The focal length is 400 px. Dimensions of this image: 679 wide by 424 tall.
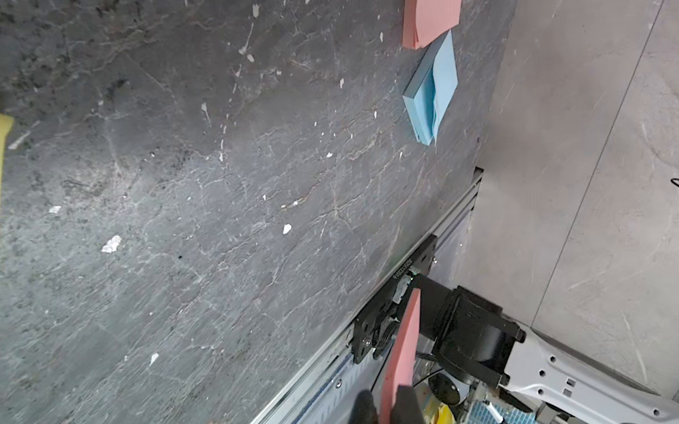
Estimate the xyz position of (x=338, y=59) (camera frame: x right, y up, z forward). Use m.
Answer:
(0.001, 0.089, 0.245)

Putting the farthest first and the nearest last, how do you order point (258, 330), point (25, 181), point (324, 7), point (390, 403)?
1. point (258, 330)
2. point (324, 7)
3. point (25, 181)
4. point (390, 403)

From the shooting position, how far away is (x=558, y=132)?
0.610m

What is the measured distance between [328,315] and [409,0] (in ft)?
0.839

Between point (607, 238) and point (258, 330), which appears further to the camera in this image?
point (607, 238)

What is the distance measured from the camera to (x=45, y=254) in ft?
0.505

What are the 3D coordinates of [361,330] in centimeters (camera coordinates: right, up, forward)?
(2.6, -11.7, 43.5)

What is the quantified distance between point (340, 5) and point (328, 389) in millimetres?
348

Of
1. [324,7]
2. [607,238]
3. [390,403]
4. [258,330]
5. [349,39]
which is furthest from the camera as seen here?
[607,238]

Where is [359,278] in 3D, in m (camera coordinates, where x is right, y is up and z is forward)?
(0.022, -0.060, 0.402)

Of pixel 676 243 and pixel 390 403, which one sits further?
pixel 676 243

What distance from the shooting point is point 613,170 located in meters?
0.579

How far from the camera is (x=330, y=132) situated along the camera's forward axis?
267 millimetres

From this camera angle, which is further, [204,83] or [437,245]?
[437,245]

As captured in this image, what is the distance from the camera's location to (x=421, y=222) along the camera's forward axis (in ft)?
1.678

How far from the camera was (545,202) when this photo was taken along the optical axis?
665 mm

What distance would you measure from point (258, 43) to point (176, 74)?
0.146 feet

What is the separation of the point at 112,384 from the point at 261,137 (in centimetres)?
12.7

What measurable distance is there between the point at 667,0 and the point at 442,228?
42.0 cm

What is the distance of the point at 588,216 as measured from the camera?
629 millimetres

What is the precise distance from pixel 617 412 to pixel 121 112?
1.521 ft

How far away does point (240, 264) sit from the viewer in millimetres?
242

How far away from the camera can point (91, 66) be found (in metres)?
0.141
